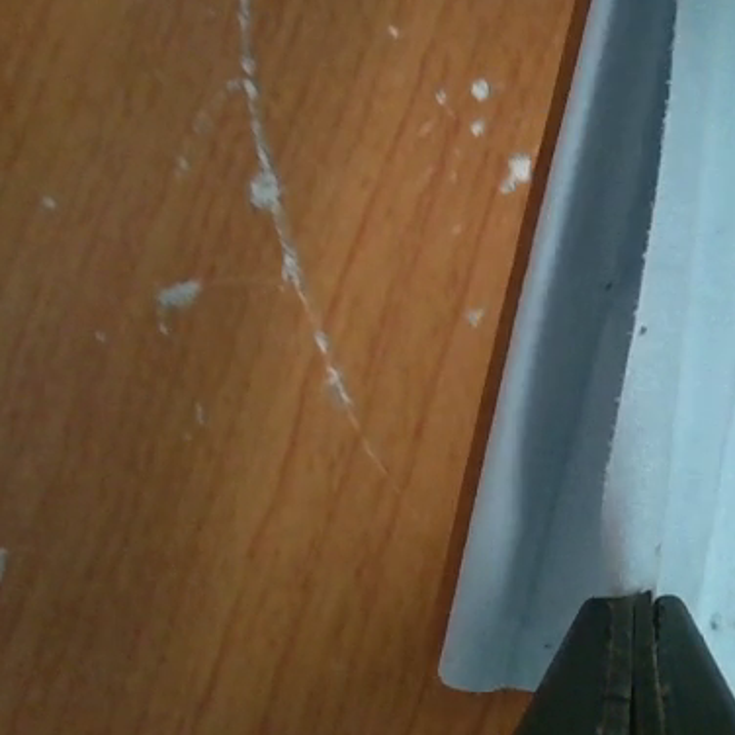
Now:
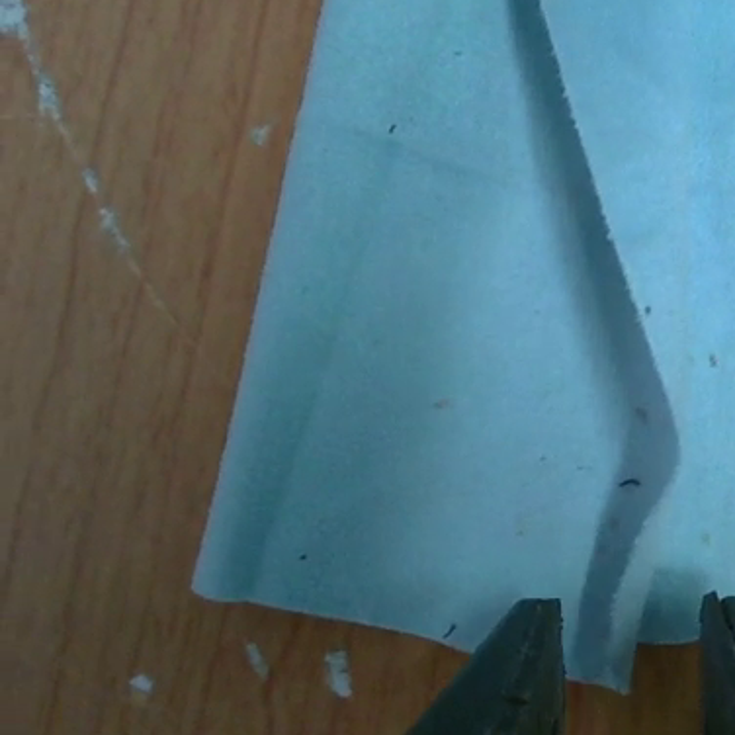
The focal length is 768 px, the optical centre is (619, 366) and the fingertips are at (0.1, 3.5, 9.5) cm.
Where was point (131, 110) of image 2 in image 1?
[364, 285]
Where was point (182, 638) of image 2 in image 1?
out of view
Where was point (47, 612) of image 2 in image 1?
[245, 723]
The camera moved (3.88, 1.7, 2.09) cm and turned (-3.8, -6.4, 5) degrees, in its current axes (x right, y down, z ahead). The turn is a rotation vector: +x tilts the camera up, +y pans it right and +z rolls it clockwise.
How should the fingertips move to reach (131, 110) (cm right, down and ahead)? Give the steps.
In image 1: (364, 285)
Lens distortion: small
Corrected for the turn = (364, 285) rotated by (3.8, 6.4, -5) degrees = (446, 255)
Parallax in x = 446 − 131 = 315 px
Pixels from centre = 446 − 619 = -173 px
Depth = (focal length × move right − pixels from centre × move ahead) ÷ parallax = (768 × 3.88 − (-173) × 2.09) ÷ 315 = (2979.84 − (-361.57)) ÷ 315 = 3341.41 ÷ 315 = 10.6 cm
Right of the camera = (x − centre x) × depth ÷ focal length = (131 − 619) × 10.6 ÷ 768 = -6.7 cm
Down from the camera = (y − centre y) × depth ÷ focal length = (110 − 366) × 10.6 ÷ 768 = -3.5 cm
Offset = (right, down, depth) − fingertips = (-6.7, -3.5, 10.6) − (0.1, 3.5, 9.5) = (-6.8, -7.0, 1.1) cm
Would closing now pinch that exact spot? no
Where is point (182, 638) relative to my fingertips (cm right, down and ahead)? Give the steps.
In image 1: out of view, so can't triangulate
Depth ≈ 10.3 cm
Right of the camera = (x − centre x) × depth ÷ focal length = (182 − 619) × 10.3 ÷ 768 = -5.9 cm
Down from the camera = (y − centre y) × depth ÷ focal length = (638 − 366) × 10.3 ÷ 768 = 3.6 cm
Offset = (right, down, depth) − fingertips = (-5.9, 3.6, 10.3) − (0.1, 3.5, 9.5) = (-6.0, 0.1, 0.8) cm
Would closing now pinch that exact spot? no
